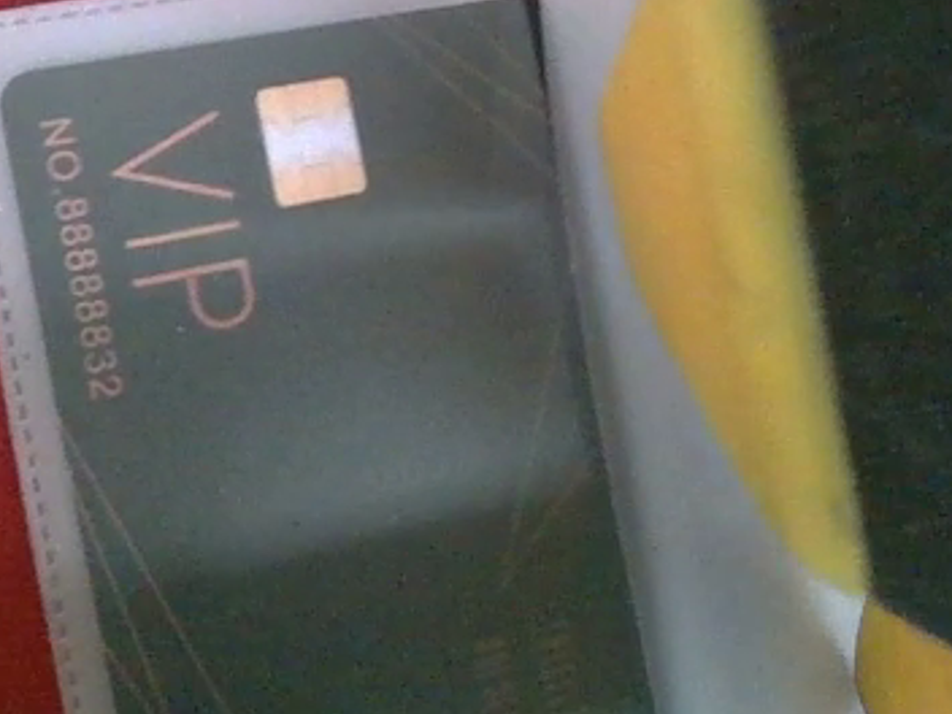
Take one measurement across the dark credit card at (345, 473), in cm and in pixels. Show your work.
Actual span ≈ 4.7 cm
Edge pixels: (81, 521), (595, 428)
Span in the image = √((595 − 81)² + (521 − 428)²) = 522 px
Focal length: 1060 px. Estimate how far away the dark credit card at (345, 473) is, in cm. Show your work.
Depth = focal length × actual span / span in the image = 1060 × 4.7 / 522 = 9.5 cm
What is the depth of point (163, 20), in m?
0.10
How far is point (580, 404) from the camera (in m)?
0.10
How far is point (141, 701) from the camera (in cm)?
9.0
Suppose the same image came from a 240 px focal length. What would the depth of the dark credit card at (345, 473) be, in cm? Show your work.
Depth = focal length × actual span / span in the image = 240 × 4.7 / 522 = 2.2 cm
